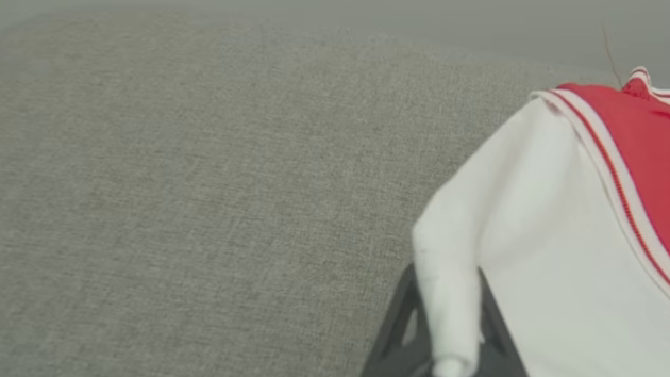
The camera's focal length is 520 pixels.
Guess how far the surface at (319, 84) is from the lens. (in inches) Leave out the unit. 11.0
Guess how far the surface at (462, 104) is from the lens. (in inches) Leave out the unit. 10.3
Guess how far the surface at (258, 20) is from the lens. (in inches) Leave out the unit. 13.6
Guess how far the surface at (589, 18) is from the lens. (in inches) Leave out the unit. 20.5
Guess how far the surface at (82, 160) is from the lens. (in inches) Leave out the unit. 9.6
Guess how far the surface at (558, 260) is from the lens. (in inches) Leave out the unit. 6.1
